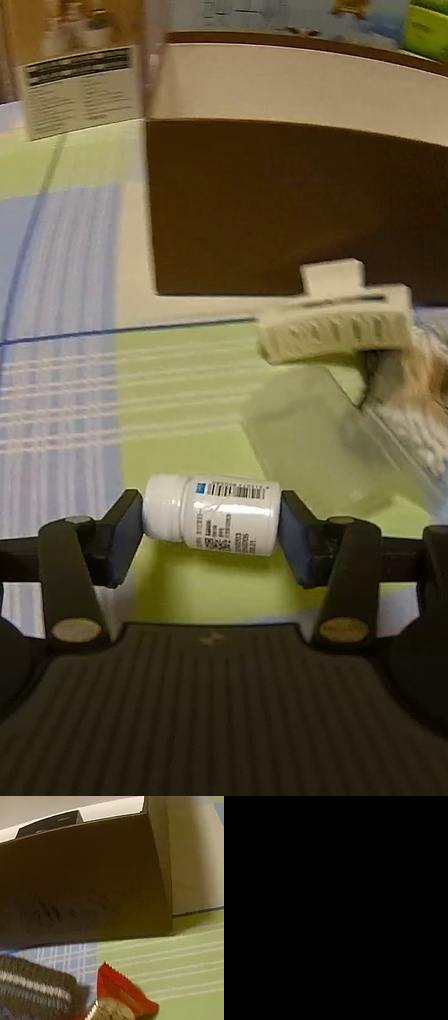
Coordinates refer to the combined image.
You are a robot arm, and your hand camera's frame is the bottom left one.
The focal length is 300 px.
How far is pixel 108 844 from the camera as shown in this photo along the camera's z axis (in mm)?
186

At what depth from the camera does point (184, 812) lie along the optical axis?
36.5cm

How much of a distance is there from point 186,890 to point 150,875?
0.088 metres

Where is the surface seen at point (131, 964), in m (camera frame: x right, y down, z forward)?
(0.016, 0.046, 0.245)

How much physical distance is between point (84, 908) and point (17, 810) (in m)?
0.287

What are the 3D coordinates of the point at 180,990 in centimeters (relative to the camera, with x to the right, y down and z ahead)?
(5.2, 6.0, 21.8)

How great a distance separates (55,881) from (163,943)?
0.335 feet

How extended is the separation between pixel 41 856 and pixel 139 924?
3.80 inches

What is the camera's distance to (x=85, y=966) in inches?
10.14

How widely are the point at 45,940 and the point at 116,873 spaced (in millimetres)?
109

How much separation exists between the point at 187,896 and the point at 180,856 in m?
0.056

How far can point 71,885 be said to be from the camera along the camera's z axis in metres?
0.217

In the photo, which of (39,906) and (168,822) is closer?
(39,906)

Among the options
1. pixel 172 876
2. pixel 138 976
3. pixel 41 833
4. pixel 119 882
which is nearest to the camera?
pixel 41 833

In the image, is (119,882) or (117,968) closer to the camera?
(119,882)

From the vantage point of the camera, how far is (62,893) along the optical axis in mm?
224

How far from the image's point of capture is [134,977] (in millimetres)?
236

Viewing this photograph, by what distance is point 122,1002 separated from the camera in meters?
0.199

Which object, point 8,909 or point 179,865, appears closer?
point 8,909

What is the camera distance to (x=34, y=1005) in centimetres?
20.2

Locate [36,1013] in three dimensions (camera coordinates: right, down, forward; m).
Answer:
(-0.053, 0.072, 0.197)

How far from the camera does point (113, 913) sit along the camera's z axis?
23.8 cm

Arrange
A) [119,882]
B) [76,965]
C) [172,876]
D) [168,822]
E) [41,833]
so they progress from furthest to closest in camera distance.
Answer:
[168,822] → [172,876] → [76,965] → [119,882] → [41,833]
